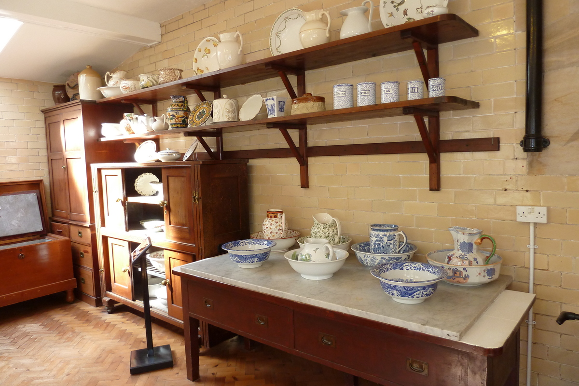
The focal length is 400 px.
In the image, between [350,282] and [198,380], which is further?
[198,380]

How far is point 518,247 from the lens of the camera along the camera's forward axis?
1.91 metres

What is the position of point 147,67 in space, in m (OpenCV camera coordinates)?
(-1.33, -1.18, 3.76)

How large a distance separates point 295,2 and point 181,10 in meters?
1.21

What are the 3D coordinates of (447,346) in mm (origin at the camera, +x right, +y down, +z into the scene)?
(534, 521, 1359)

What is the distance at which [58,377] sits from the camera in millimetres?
2551

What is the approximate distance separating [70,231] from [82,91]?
4.45ft

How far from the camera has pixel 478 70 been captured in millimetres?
1944

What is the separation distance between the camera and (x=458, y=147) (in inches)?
79.7

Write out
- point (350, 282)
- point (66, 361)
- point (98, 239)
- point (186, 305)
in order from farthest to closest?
1. point (98, 239)
2. point (66, 361)
3. point (186, 305)
4. point (350, 282)

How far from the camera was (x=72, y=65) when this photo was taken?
392 centimetres

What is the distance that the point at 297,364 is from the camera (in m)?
2.61

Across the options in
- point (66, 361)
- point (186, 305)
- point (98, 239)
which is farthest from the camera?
point (98, 239)

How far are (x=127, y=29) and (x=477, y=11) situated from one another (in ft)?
9.10

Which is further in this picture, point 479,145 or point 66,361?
point 66,361

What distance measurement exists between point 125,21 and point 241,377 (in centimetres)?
296

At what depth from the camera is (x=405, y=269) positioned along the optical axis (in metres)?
1.75

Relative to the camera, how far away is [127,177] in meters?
3.39

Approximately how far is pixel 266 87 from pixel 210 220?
101cm

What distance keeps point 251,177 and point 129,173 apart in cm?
114

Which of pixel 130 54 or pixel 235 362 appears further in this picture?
pixel 130 54

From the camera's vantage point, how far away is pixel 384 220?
233cm

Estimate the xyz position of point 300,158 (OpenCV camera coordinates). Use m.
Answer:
(0.07, -0.22, 2.61)
